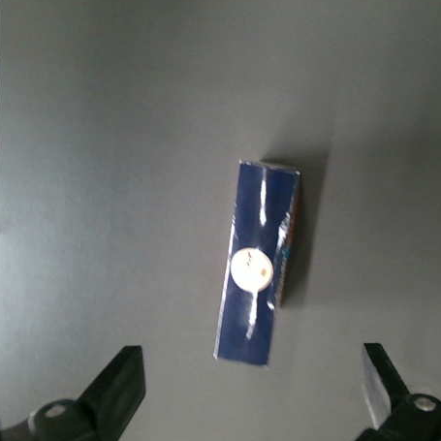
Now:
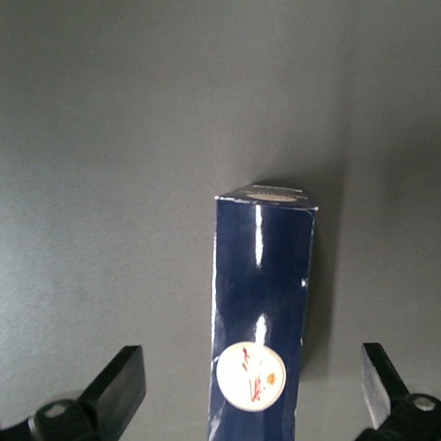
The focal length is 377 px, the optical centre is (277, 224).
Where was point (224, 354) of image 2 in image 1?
[237, 254]
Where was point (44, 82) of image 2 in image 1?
[118, 76]
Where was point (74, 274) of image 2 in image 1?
[126, 217]
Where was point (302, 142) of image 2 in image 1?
[299, 134]
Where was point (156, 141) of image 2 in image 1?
[195, 125]
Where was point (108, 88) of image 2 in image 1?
[163, 84]
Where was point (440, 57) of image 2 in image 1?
[401, 82]
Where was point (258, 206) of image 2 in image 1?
[264, 168]
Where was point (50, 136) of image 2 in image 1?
[119, 115]
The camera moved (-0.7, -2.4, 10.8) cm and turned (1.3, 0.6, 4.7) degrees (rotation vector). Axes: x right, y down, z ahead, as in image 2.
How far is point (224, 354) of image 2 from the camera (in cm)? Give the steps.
In image 1: (237, 254)
Lens distortion: small
Corrected for the turn = (237, 254) rotated by (-1.3, -0.6, -4.7) degrees = (236, 266)
Disparity in y = 266 - 354 = -88 px
Pixels from centre = 266 - 224 = 42 px
Depth = (focal length * move down - pixels from centre * move ahead) / disparity = (377 * (-2.4) - 42 * 10.8) / (-88) = (-904.8 - 453.6) / (-88) = -1358.4 / (-88) = 15.4 cm
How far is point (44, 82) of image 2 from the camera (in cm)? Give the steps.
In image 1: (118, 76)
Lens distortion: small
Corrected for the turn = (118, 76) rotated by (-1.3, -0.6, -4.7) degrees = (103, 99)
Disparity in x = 103 - 44 = 59 px
Pixels from centre = 103 - 277 = -174 px
Depth = (focal length * move right - pixels from centre * move ahead) / disparity = (377 * (-0.7) - (-174) * 10.8) / 59 = (-263.9 - (-1879.2)) / 59 = 1615.3 / 59 = 27.4 cm
